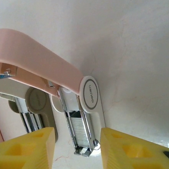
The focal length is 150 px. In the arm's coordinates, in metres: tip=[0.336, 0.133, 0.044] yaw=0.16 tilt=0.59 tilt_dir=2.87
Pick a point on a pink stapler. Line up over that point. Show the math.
Pink stapler: at (32, 61)
Where the gripper would land: (90, 122)
Gap right in the image ≈ -0.009 m
Gap up in the image ≈ 0.047 m
Image right, in the arm's axes = (cos(yaw), sin(yaw)) = (cos(0.16), sin(0.16)) = (0.987, 0.159)
Image up, in the arm's axes = (-sin(yaw), cos(yaw)) = (-0.159, 0.987)
Move = gap right × image right + gap up × image up = -0.009 × (0.987, 0.159) + 0.047 × (-0.159, 0.987) = (-0.016, 0.045) m
New position = tip + move = (0.336, 0.133) + (-0.016, 0.045) = (0.320, 0.178) m
Length of the move = √((-0.016)² + 0.045²) = 0.048 m
Lined up before the move (within 0.02 m)? 0.048 ≥ 0.02, so no
